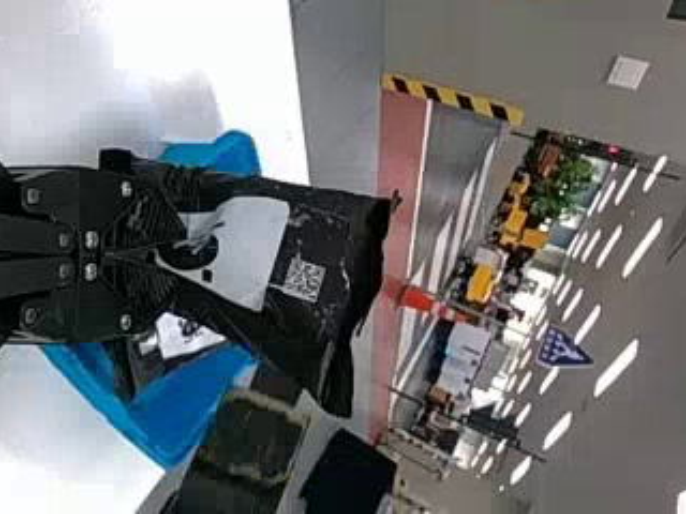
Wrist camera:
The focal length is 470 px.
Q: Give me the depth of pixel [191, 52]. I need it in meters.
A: Looks like 0.41m.
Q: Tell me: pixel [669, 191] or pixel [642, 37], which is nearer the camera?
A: Closer: pixel [642, 37]
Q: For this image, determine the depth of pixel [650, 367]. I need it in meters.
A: That's 4.71m.
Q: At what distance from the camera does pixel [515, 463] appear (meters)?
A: Roughly 6.93m from the viewpoint.
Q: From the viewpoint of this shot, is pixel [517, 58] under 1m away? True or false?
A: false
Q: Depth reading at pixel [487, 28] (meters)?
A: Depth: 2.14m.
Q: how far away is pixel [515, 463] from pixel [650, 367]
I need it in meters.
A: About 3.01m.
